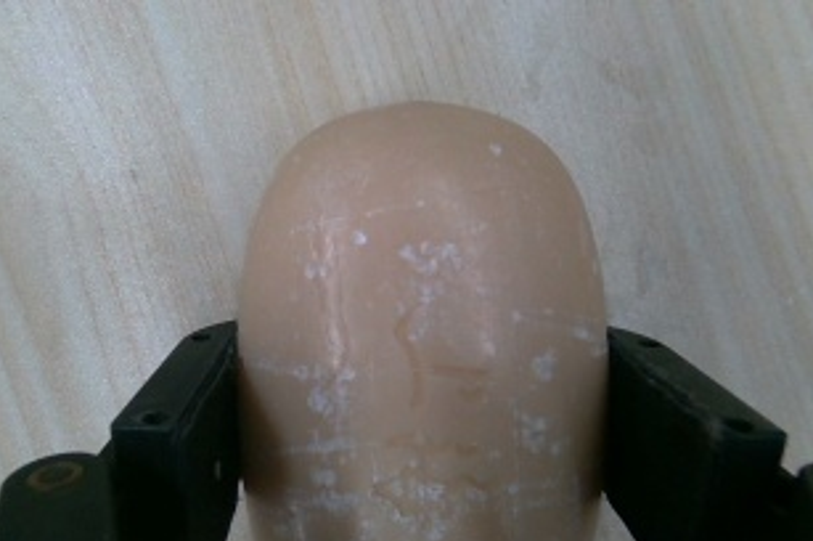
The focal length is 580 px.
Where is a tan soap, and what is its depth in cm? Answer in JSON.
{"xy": [425, 306], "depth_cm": 7.1}
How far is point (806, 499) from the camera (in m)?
0.061
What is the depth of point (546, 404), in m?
0.073
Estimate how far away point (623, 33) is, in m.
0.104
